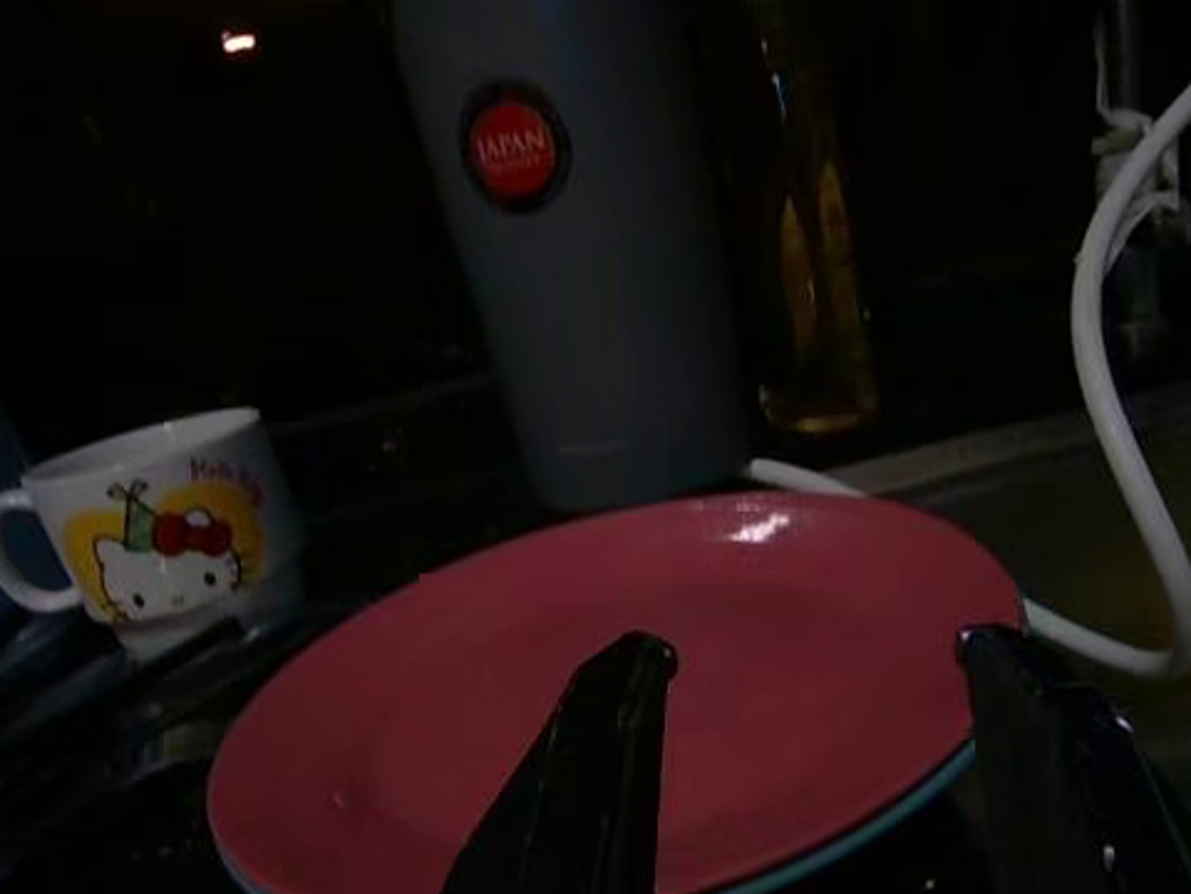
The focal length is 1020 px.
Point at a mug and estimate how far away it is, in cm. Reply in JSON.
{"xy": [172, 522], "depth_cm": 36.7}
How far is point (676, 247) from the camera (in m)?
0.43
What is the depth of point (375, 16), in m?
0.40
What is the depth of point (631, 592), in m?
0.35
